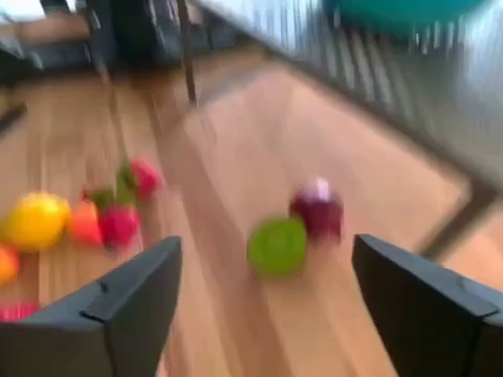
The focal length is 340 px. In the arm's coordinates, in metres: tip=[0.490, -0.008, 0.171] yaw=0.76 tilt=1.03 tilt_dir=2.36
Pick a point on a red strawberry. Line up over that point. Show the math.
Red strawberry: at (12, 312)
Going straight down, the gripper lands at: (263, 362)
Offset right in the picture: about -0.180 m
Offset up in the picture: about 0.025 m
Picture right, in the arm's axes = (cos(yaw), sin(yaw)) = (cos(0.76), sin(0.76)) = (0.725, 0.689)
Picture up, in the arm's axes = (-sin(yaw), cos(yaw)) = (-0.689, 0.725)
Move = offset right * picture right + offset up * picture up = -0.180 * (0.725, 0.689) + 0.025 * (-0.689, 0.725) = (-0.148, -0.106) m
New position = tip + move = (0.490, -0.008) + (-0.148, -0.106) = (0.342, -0.114) m
Length of the move = sqrt((-0.148)^2 + (-0.106)^2) = 0.182 m
Lined up already (within 0.02 m)? 0.182 >= 0.02, so no
